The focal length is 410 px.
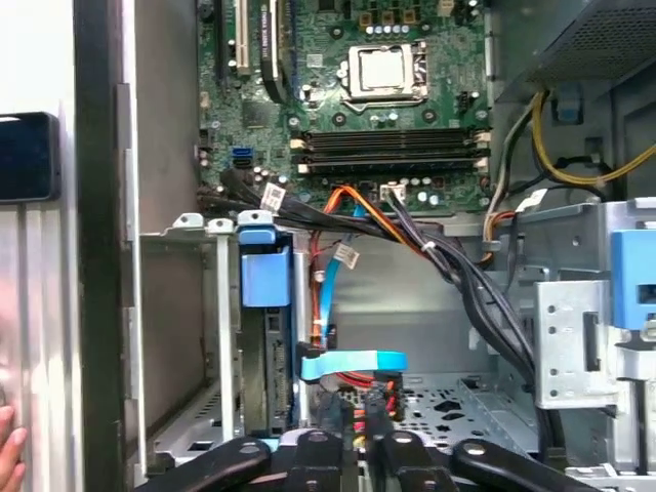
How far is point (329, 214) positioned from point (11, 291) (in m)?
0.31

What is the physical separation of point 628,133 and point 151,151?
369 millimetres

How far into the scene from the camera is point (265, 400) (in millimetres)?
208

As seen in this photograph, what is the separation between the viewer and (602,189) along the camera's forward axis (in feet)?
1.05

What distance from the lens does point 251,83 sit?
0.35 meters

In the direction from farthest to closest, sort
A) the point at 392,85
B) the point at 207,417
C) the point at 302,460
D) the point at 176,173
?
the point at 392,85 → the point at 176,173 → the point at 207,417 → the point at 302,460

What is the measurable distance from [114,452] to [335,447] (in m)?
0.14

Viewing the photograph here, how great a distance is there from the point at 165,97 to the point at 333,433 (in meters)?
0.26

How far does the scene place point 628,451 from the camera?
0.19 metres

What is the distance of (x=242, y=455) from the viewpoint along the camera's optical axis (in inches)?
3.97

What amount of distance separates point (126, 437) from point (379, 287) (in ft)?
0.74

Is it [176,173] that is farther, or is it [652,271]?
[176,173]

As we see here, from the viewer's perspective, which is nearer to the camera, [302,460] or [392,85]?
[302,460]

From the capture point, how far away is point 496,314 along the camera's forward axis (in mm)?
250

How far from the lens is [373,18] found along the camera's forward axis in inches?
13.48

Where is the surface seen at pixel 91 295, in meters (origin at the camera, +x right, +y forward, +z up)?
(-0.111, 0.189, -0.021)

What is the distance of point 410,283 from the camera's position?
35.8 cm

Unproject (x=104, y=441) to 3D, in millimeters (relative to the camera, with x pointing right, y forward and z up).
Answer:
(-105, 188, -89)

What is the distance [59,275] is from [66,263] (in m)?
0.01

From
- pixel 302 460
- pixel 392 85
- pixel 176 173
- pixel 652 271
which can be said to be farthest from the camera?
pixel 392 85

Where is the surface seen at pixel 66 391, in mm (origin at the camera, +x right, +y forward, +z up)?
(-241, 369, -129)

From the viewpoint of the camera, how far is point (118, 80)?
0.19 meters

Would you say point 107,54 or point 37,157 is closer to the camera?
point 107,54
